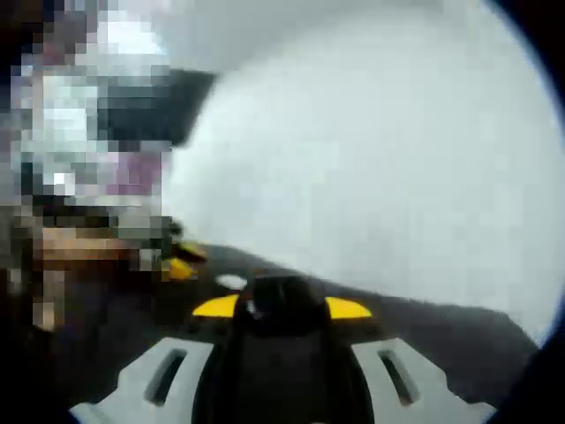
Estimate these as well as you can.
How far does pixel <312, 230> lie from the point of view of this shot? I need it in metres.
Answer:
Seen from the camera, pixel <312, 230> lies at a depth of 0.656 metres.
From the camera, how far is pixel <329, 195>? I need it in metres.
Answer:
From where the picture was taken, pixel <329, 195> is about 0.632 metres away.
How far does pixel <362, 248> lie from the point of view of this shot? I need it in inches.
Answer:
The camera is separated from pixel <362, 248> by 21.3 inches.
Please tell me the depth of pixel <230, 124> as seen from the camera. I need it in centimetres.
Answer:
The estimated depth of pixel <230, 124> from the camera is 106.0 centimetres.
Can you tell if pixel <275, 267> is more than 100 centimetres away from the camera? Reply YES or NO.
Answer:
NO.
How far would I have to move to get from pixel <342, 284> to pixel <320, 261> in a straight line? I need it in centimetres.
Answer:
Between pixel <342, 284> and pixel <320, 261>, the distance is 11.5 centimetres.
